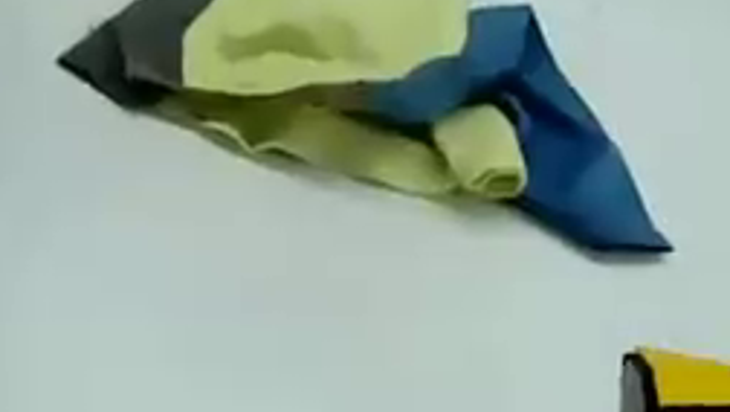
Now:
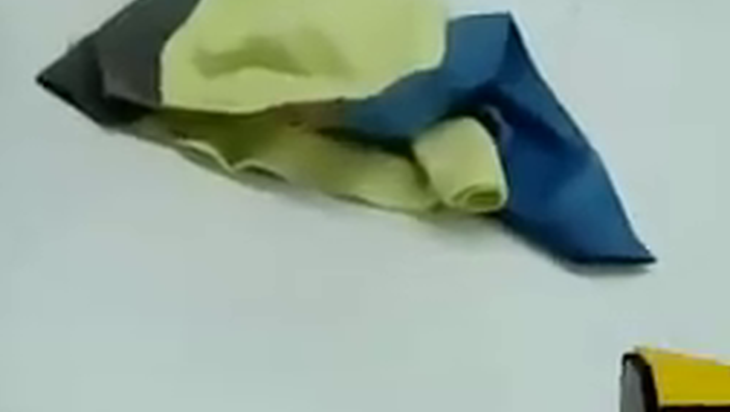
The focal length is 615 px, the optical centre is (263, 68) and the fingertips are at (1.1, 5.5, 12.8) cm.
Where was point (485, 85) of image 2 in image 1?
[505, 74]
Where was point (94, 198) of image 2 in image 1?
[110, 180]
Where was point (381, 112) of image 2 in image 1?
[403, 97]
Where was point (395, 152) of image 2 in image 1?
[414, 137]
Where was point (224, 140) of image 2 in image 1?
[245, 122]
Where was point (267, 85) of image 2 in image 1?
[290, 69]
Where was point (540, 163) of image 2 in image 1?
[559, 151]
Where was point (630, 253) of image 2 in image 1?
[647, 242]
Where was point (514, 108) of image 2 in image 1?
[532, 98]
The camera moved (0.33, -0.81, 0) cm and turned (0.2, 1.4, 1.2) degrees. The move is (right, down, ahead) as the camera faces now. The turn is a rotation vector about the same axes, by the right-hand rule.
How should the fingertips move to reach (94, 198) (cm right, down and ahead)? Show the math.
In image 1: (110, 180)
Lens distortion: too large to triangulate
Depth ≈ 29.7 cm
Right of the camera ≈ -8.5 cm
Down from the camera ≈ 6.5 cm
Offset = (right, down, depth) - fingertips = (-8.5, 6.5, 29.7) - (1.1, 5.5, 12.8) = (-9.6, 1.0, 16.9) cm
If I closed now, would that point be between the fingertips? no
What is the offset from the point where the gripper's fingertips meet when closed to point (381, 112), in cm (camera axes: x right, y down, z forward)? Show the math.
In image 1: (403, 97)
Lens distortion: small
With the camera's turn undone = (403, 97) rotated by (-0.2, -1.4, -1.2) degrees = (388, 96)
Disparity in y = 96 - 112 = -16 px
Pixels from centre = 96 - 68 = 28 px
Depth = (focal length * move down - pixels from centre * move ahead) / disparity = (615 * (-0.81) - 28 * 0) / (-16) = (-498.15 - 0) / (-16) = -498.15 / (-16) = 31.1 cm
Right of the camera ≈ 6.1 cm
Down from the camera ≈ 2.3 cm
Offset = (right, down, depth) - fingertips = (6.1, 2.3, 31.1) - (1.1, 5.5, 12.8) = (5.0, -3.2, 18.3) cm
If I closed now, would that point be between the fingertips? no
